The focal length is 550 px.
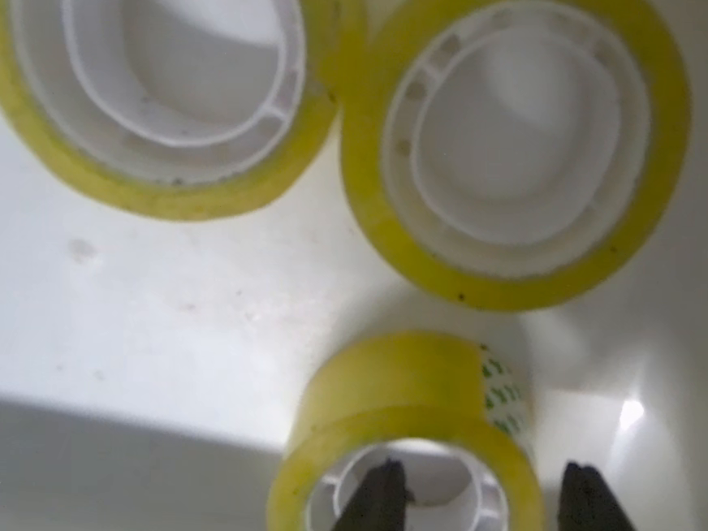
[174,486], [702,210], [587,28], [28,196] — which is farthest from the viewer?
[174,486]

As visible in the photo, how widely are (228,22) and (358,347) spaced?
0.177 feet

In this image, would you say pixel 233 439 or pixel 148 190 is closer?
pixel 148 190

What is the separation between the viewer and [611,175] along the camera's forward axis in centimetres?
6.7

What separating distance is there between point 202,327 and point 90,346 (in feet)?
0.07

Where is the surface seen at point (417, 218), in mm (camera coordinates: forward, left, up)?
(74, -9, 6)

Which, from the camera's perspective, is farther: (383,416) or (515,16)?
(383,416)

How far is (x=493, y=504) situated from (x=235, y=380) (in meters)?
0.05

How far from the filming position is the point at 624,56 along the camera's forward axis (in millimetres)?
60

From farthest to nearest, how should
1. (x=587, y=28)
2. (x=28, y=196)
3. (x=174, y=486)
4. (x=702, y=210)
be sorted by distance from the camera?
1. (x=174, y=486)
2. (x=28, y=196)
3. (x=702, y=210)
4. (x=587, y=28)

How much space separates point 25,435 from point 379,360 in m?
0.07

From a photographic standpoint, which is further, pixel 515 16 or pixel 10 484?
pixel 10 484

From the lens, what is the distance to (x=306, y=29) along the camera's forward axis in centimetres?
6.5

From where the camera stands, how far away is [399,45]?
0.07 m

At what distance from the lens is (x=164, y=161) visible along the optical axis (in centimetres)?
7.9

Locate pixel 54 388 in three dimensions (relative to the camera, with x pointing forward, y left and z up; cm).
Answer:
(12.1, 5.2, -2.0)

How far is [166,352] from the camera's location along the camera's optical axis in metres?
0.11

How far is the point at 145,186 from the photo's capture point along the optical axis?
0.08 meters

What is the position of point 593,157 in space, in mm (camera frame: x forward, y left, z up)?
(70, -33, 14)

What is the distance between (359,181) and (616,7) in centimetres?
3.9

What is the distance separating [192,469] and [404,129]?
0.09 meters

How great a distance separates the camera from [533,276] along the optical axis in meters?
0.07

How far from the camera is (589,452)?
109 mm
